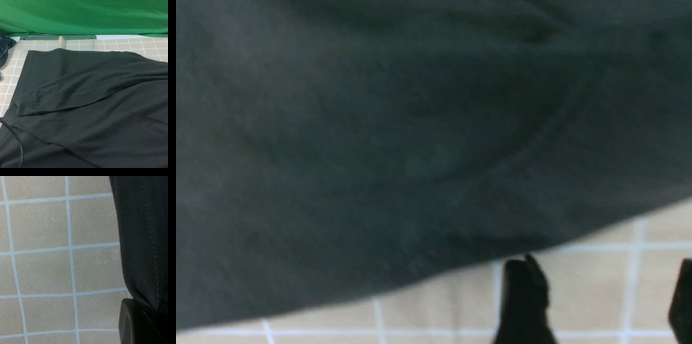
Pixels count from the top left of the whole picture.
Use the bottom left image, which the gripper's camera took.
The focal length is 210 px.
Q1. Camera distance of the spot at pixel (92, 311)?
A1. 7.7 inches

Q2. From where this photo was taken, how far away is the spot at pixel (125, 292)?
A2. 7.8 inches

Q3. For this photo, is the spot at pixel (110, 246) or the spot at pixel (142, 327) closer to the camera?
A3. The spot at pixel (142, 327)

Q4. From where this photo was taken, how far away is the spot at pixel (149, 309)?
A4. 4.2 inches

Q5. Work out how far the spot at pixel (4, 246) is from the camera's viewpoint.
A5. 6.7 inches

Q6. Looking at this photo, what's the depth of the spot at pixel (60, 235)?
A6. 6.9 inches

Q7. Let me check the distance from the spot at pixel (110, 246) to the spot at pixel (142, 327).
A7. 3.9 inches

